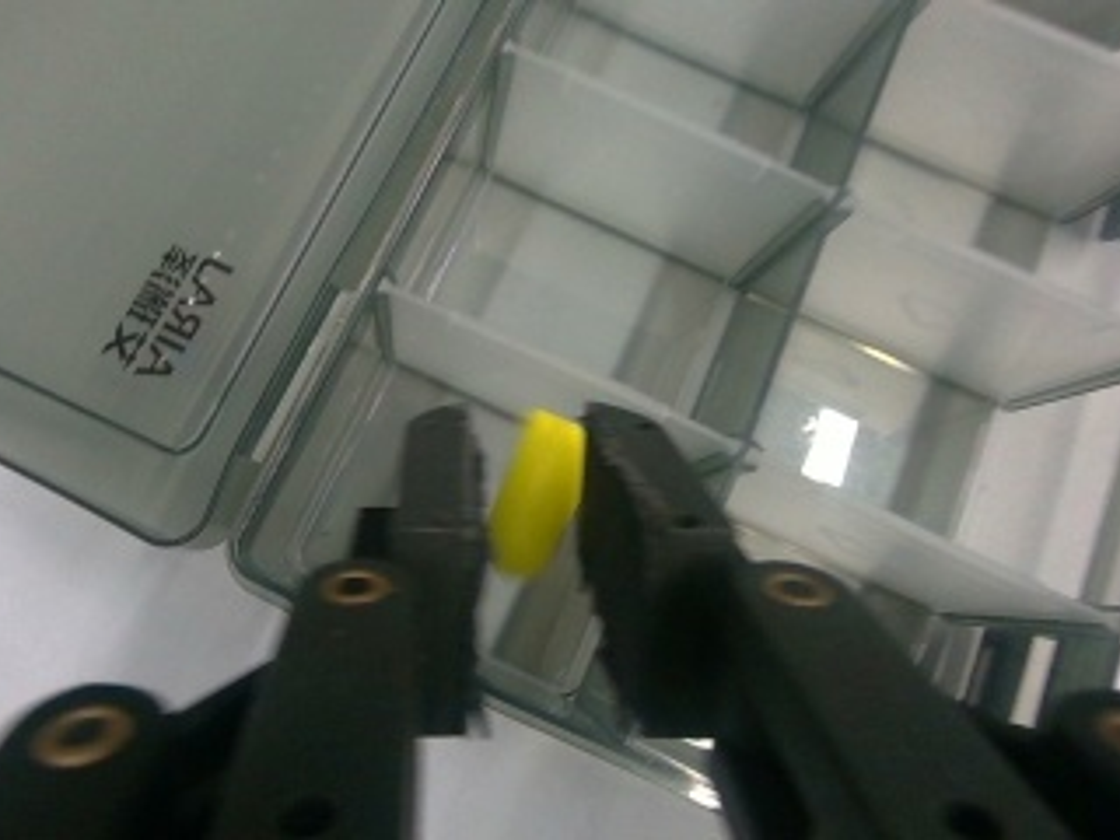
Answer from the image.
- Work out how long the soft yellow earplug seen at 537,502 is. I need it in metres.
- Lengthwise, the soft yellow earplug seen at 537,502 comes in at around 0.019 metres.
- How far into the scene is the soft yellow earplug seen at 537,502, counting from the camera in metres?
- In camera coordinates, the soft yellow earplug seen at 537,502 has a depth of 0.089 metres.
